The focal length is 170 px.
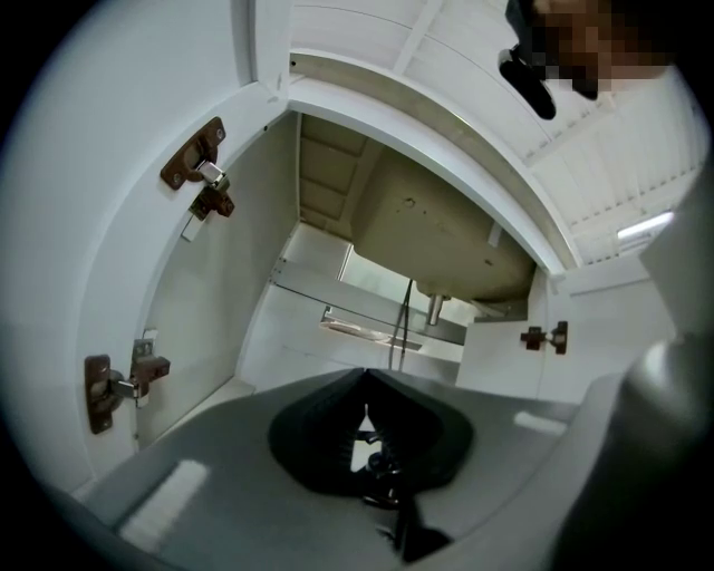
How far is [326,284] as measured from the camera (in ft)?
1.750

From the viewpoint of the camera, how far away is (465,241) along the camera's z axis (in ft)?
0.898

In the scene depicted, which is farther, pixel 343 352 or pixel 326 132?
pixel 343 352

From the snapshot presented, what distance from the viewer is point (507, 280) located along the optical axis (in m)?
0.330

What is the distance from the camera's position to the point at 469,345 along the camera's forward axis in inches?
16.08

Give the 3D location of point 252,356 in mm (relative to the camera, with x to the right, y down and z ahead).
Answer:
(-331, 222, 449)

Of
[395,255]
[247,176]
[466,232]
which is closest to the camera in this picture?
[247,176]

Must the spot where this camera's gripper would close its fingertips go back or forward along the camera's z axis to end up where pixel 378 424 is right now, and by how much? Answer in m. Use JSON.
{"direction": "back", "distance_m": 0.019}

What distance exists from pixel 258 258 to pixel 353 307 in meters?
0.318

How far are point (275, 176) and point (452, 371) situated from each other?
0.920 meters

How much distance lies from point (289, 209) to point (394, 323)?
48.3cm

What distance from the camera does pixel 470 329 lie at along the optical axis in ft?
1.400

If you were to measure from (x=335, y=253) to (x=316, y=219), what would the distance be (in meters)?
0.135

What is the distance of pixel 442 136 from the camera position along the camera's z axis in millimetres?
186

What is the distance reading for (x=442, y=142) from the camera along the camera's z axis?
181mm

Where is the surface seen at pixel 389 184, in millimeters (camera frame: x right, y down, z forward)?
(48, -158, 239)

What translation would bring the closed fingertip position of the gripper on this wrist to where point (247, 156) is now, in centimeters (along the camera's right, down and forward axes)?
(-14.9, -21.5, 4.8)

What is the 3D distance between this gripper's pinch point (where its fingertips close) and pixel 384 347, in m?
0.509

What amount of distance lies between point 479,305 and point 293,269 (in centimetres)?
59.6

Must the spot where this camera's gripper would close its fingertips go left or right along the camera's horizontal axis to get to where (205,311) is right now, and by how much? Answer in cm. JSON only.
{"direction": "left", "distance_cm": 24.0}

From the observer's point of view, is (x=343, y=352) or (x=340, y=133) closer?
(x=340, y=133)

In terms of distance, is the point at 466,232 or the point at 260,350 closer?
the point at 466,232

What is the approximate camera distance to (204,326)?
0.205 metres

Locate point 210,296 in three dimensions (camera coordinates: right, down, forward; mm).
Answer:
(-223, 17, 204)

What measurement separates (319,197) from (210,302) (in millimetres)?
357

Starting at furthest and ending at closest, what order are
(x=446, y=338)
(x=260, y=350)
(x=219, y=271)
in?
(x=446, y=338) > (x=260, y=350) > (x=219, y=271)

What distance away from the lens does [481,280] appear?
0.363 metres
